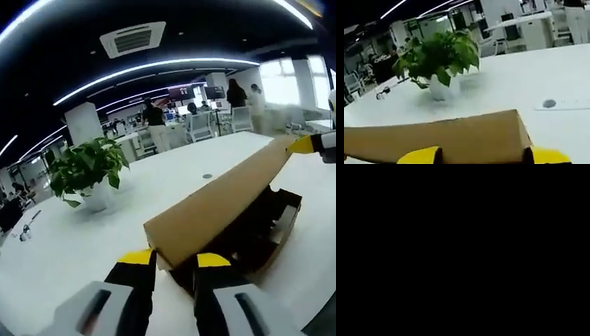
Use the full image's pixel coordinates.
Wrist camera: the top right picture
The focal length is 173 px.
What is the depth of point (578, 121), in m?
0.363
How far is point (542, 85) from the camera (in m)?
0.591
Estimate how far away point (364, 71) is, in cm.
491.1
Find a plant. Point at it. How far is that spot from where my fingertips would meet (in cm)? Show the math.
Where the fingertips would meet: at (496, 143), depth ≈ 12.8 cm
Plant: at (439, 61), depth ≈ 64.3 cm
Forward = object depth - fingertip depth = 64.3 - 12.8 = 51.5 cm
Right of the fingertips ≈ -17.5 cm
Down from the fingertips ≈ -9.8 cm
Straight-line distance = √(forward² + right² + down²) = √(51.5² + (-17.5)² + (-9.8)²) = 55.3 cm
